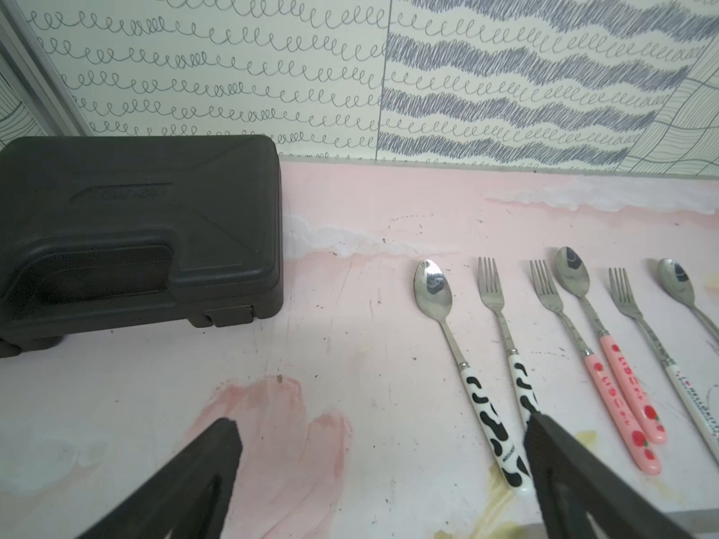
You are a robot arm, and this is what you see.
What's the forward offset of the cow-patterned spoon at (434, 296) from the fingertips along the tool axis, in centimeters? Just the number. 17.9
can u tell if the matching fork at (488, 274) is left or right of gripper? right
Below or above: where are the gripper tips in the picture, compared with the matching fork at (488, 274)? below
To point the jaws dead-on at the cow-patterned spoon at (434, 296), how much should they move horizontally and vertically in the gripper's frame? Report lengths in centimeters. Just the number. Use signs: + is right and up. [4.8, -6.7]
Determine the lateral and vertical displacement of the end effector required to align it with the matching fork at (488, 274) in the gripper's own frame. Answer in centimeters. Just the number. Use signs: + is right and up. [11.3, -6.9]
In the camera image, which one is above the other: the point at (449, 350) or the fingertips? the point at (449, 350)
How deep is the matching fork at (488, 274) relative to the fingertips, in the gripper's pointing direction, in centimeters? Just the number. 22.3
